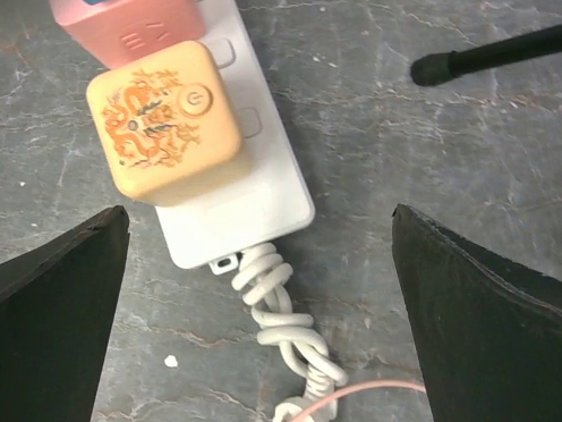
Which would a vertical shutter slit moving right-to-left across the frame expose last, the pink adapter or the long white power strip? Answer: the pink adapter
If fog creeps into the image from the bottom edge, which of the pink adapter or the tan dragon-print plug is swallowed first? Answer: the tan dragon-print plug
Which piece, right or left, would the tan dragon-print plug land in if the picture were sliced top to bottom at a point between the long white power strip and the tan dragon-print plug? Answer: left
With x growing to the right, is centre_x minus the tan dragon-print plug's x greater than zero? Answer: yes
